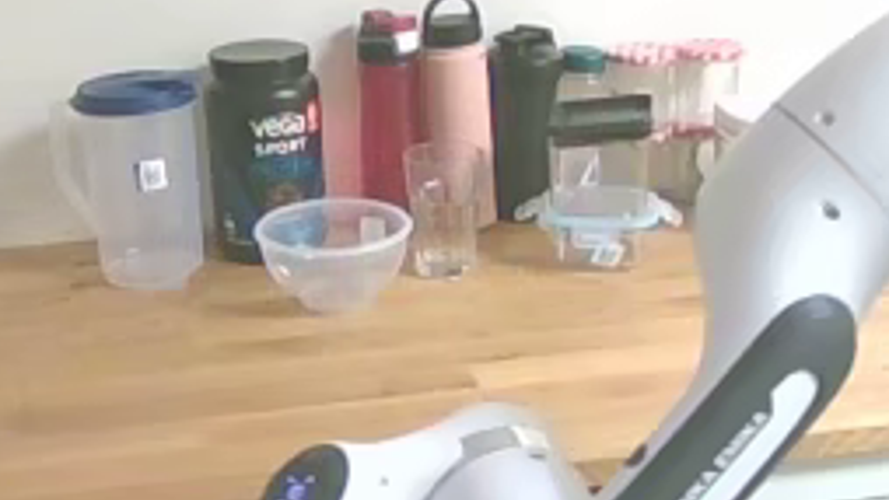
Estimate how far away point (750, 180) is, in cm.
71.8
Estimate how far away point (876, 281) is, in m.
0.710
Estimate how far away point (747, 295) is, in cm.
69.4
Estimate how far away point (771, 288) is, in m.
0.690
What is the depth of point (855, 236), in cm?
69.6
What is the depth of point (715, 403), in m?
0.681
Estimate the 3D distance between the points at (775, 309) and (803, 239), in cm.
3.9
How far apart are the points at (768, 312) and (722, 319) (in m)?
0.023
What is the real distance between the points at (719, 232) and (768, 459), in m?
0.118
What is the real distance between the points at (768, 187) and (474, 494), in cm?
21.9
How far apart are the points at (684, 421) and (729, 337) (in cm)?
4.7
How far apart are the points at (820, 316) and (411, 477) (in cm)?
23.0
